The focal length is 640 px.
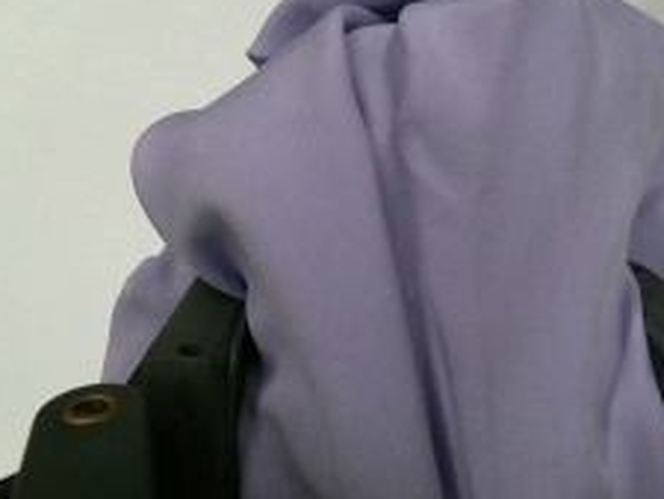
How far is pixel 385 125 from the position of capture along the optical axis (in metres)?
0.078

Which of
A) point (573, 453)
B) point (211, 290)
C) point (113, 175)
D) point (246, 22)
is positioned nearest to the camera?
point (573, 453)

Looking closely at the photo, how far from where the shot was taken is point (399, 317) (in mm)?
72

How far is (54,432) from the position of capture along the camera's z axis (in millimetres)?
68

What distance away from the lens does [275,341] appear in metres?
0.079

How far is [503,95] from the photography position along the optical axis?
0.241 ft

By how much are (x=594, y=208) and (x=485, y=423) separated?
2.9cm

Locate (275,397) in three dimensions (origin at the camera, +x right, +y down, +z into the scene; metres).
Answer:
(-0.007, 0.018, 0.078)

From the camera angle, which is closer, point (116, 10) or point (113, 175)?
point (113, 175)

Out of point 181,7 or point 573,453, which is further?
point 181,7

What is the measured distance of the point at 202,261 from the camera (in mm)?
92

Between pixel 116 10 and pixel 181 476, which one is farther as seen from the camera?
pixel 116 10

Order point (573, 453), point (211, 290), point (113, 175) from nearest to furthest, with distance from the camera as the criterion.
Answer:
point (573, 453) → point (211, 290) → point (113, 175)

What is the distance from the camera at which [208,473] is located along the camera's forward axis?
3.08 inches

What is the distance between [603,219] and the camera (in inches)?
2.96

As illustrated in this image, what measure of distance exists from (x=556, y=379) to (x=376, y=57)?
4.5cm

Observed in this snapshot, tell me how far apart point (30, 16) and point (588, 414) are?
0.317 metres

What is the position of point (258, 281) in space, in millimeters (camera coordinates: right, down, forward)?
(-9, 4, 79)

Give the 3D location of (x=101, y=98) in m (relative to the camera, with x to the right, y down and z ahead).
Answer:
(-0.096, -0.063, 0.280)

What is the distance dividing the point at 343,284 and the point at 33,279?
20.5 centimetres

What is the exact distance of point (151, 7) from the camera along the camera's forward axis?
0.299 meters

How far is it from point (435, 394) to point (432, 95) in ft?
0.111

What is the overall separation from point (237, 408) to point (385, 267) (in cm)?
2.7
